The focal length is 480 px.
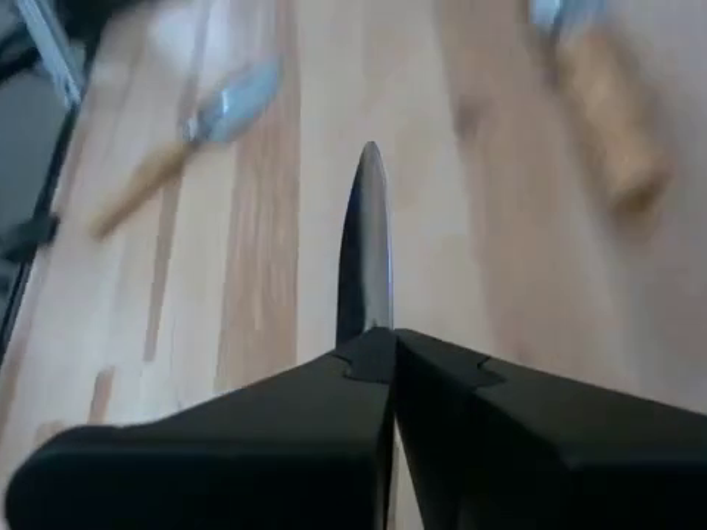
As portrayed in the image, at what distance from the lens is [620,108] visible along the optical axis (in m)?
0.195

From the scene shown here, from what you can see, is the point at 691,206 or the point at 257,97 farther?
the point at 257,97

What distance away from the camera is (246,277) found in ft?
0.826

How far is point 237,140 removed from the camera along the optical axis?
0.304m

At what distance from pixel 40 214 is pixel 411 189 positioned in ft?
1.009

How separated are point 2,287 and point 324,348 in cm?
28.5

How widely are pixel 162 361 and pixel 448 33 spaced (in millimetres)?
234

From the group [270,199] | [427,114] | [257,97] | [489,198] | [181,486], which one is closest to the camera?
[181,486]

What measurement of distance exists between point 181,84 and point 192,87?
0.59 inches

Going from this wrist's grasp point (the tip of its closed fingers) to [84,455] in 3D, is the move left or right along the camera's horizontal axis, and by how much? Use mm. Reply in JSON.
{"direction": "left", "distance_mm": 30}

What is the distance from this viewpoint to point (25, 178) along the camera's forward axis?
41.1cm

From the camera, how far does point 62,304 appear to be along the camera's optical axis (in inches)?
12.37

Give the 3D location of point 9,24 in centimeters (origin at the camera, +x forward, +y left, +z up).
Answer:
(55.8, 40.5, 28.4)

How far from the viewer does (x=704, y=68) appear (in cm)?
19.0

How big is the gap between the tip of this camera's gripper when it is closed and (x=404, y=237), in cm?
11.5

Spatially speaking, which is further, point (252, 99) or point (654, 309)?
point (252, 99)

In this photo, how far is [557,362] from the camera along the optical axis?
169mm

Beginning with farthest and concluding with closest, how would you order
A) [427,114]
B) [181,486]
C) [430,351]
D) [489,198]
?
[427,114], [489,198], [430,351], [181,486]

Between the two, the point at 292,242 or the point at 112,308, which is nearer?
the point at 292,242

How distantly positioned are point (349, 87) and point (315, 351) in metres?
0.156

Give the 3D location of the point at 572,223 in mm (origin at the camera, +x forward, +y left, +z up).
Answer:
(188, -85, 16)

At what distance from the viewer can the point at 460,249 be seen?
204 mm

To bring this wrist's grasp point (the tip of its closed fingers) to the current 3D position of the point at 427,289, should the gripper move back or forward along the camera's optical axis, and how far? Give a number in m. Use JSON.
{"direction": "forward", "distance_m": 0.094}

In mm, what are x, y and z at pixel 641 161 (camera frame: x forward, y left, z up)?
(168, -100, 36)

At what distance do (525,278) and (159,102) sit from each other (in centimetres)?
31.1

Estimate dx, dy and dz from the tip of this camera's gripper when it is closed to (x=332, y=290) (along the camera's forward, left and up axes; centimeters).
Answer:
(11.5, 1.9, 0.7)

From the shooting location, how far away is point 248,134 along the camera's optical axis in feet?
0.991
